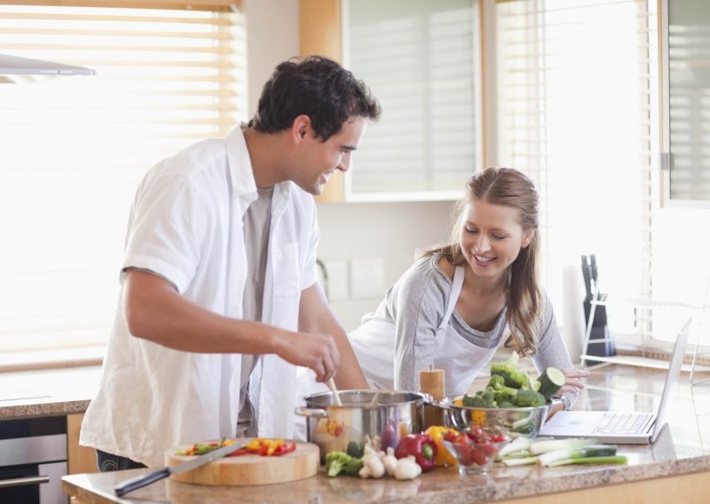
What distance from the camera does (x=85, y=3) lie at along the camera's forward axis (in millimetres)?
3553

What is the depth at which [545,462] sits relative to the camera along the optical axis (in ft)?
6.30

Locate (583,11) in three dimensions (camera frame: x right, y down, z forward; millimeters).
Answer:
(774, -813, 3744)

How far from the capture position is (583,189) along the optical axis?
3.81 m

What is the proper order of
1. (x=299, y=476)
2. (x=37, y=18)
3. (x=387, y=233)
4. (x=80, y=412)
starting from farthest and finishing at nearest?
(x=387, y=233) > (x=37, y=18) > (x=80, y=412) > (x=299, y=476)

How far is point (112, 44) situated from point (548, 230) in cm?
162

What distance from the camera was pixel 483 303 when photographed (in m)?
2.65

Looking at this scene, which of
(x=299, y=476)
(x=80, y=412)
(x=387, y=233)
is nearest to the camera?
(x=299, y=476)

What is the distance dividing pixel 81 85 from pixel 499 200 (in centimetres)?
167

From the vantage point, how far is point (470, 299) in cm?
263

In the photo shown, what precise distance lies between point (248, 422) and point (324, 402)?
338 millimetres

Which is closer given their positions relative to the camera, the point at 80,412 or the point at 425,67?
the point at 80,412

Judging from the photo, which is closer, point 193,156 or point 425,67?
point 193,156

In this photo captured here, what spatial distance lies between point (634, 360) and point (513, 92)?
1.04 metres

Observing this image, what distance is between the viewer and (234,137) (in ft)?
7.04

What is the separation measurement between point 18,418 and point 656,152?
210cm

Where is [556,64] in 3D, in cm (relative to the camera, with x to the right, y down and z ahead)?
(70, -65, 385)

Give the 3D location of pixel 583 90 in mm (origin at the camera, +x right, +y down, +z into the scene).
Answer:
(780, -549, 3770)

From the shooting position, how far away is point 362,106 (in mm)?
2094

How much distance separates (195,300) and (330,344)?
0.34m

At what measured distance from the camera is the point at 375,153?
373cm

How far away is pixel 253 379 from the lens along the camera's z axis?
2.33 meters

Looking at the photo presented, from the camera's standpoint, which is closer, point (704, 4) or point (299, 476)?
point (299, 476)
